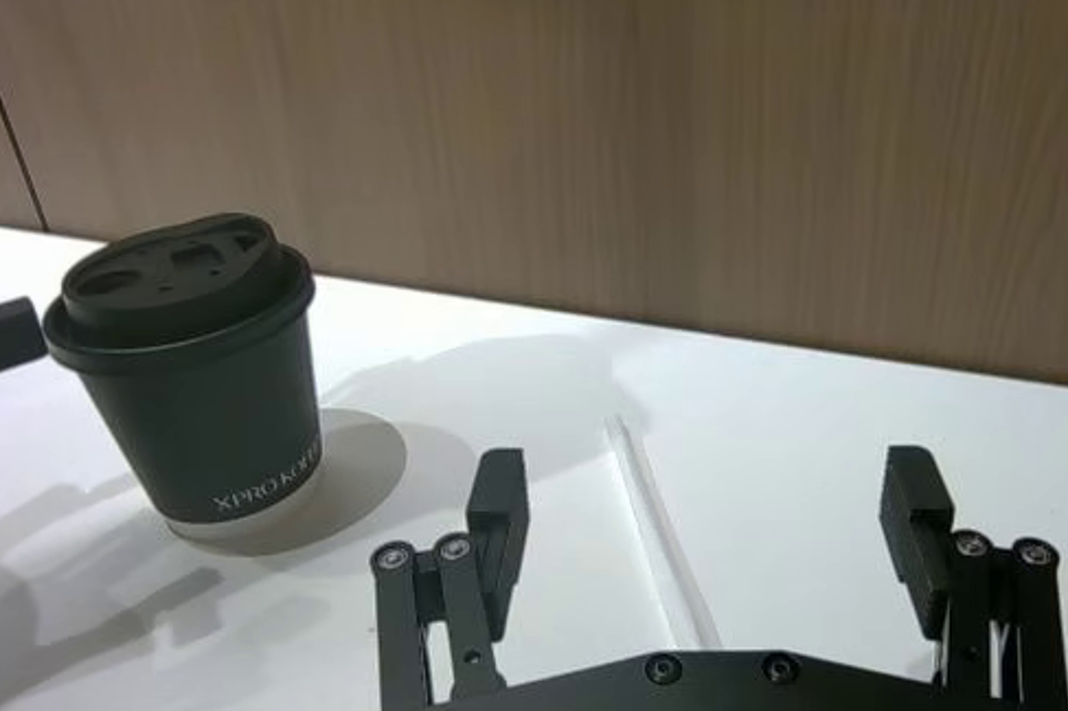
| the cup width across (inches) | 3 |
| far object the cup vs the straw | straw |
